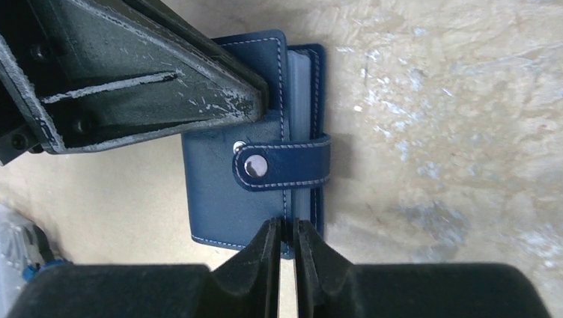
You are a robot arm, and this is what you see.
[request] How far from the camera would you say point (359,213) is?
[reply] 16.1 centimeters
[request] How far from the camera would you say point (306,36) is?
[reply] 15.9 centimeters
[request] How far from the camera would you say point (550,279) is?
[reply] 12.5 centimeters
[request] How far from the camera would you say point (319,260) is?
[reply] 9.1 centimeters
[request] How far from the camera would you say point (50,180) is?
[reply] 30.9 centimeters
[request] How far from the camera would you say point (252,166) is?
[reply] 14.1 centimeters
